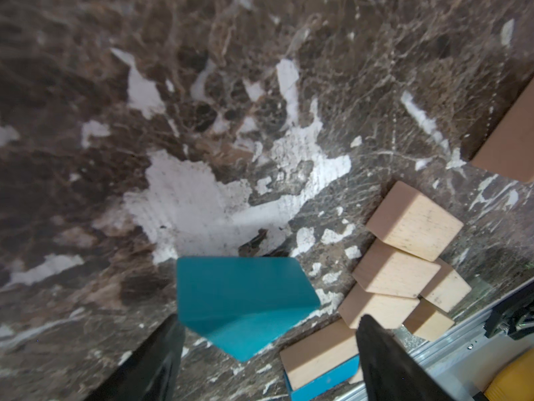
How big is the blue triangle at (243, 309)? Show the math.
True size ≈ 5.4 cm
Endpoints: (177, 309), (318, 309)
Size in the image = 318 - 177 = 141 px
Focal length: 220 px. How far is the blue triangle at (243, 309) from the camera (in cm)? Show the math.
Distance = focal length · true size / size in the image = 220 · 5.4 / 141 = 8.4 cm
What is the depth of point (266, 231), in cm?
10.5
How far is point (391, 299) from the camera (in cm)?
15.0
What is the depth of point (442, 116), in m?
0.111
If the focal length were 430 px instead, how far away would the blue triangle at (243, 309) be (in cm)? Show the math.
Distance = focal length · true size / size in the image = 430 · 5.4 / 141 = 16.5 cm
